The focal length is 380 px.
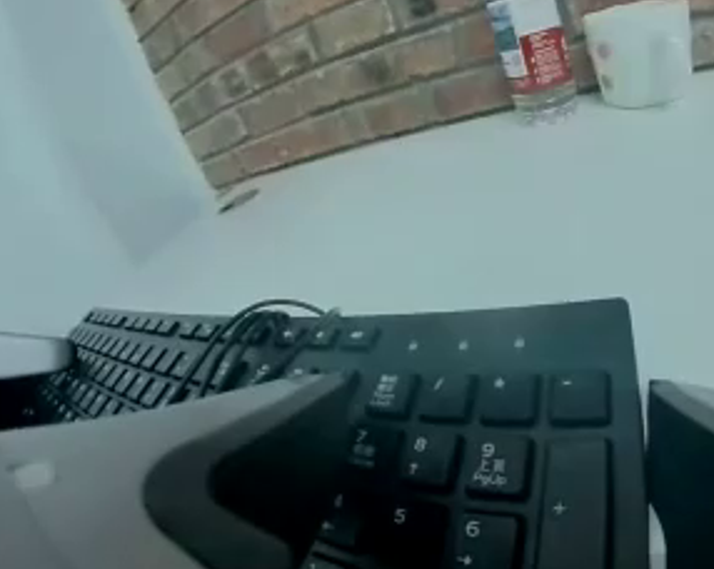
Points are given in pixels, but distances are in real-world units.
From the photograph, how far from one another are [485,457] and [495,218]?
0.164 meters

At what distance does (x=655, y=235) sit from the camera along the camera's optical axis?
139 millimetres

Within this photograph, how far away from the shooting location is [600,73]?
0.818 ft

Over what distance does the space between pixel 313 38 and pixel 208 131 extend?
278 millimetres

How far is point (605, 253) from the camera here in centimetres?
15.0

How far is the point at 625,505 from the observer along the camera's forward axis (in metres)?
0.067

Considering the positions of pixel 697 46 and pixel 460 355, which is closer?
pixel 460 355

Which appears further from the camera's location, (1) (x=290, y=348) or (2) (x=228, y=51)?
(2) (x=228, y=51)

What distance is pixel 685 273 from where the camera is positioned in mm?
117

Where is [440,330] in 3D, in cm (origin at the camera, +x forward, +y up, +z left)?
(12.3, -1.5, -2.6)

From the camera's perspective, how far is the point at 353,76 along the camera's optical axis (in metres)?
0.442

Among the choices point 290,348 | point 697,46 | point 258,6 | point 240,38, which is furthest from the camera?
point 240,38

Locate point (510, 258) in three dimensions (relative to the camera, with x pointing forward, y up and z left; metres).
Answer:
(0.185, 0.012, -0.078)

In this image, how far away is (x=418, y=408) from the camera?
10.8 cm

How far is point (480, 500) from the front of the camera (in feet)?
0.276

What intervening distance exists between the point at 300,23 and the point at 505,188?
368 mm

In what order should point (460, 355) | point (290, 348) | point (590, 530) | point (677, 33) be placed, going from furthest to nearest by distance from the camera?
point (677, 33), point (290, 348), point (460, 355), point (590, 530)

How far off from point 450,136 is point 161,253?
41.7cm

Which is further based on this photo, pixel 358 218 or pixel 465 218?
pixel 358 218

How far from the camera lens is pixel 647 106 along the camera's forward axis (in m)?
0.230

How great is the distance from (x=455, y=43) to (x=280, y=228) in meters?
0.271

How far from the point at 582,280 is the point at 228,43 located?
56.9cm

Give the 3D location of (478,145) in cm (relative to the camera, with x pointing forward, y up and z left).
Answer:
(32.5, 12.9, -10.8)
